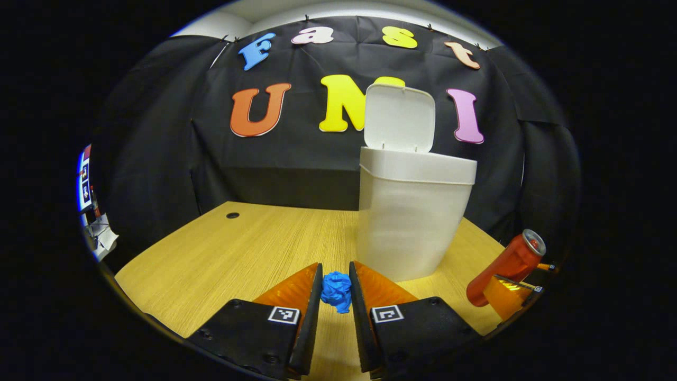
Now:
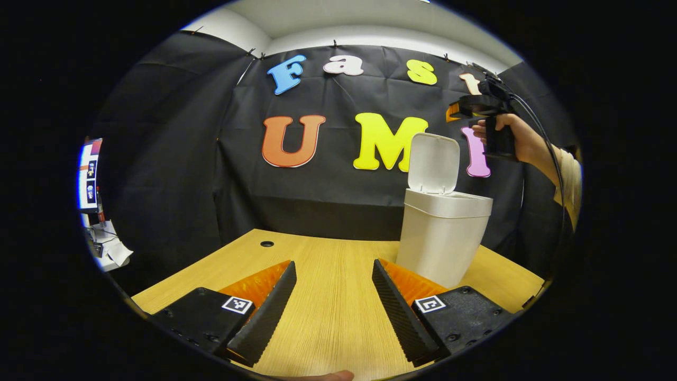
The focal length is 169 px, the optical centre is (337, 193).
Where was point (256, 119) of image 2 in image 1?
[226, 95]
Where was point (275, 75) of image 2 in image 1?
[245, 53]
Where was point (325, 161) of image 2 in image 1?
[290, 126]
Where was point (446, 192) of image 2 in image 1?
[415, 152]
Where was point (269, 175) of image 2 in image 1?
[237, 146]
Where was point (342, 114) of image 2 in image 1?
[309, 79]
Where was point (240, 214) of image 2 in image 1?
[215, 188]
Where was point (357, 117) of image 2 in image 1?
[323, 80]
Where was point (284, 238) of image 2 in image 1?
[251, 209]
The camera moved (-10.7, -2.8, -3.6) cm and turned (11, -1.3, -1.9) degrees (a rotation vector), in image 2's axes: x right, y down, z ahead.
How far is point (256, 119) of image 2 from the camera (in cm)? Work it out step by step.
Same point in image 1: (226, 95)
Lens distortion: too large to triangulate
Depth by eye ≈ 65.9 cm
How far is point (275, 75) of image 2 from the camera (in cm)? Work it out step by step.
Same point in image 1: (245, 53)
Lens distortion: too large to triangulate
Depth by eye ≈ 65.1 cm
